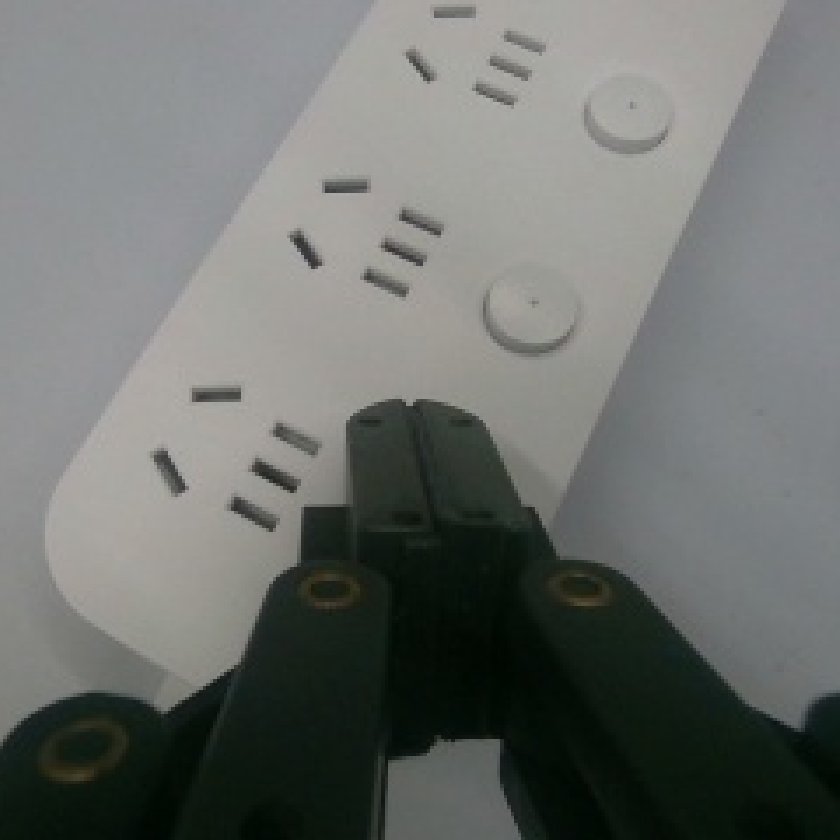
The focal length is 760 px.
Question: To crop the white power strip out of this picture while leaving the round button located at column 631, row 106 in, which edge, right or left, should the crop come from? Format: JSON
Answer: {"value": "left"}

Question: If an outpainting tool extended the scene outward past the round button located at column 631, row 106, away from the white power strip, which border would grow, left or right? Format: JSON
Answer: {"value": "right"}

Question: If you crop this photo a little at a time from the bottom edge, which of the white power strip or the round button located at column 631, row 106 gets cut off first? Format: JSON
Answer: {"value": "the white power strip"}

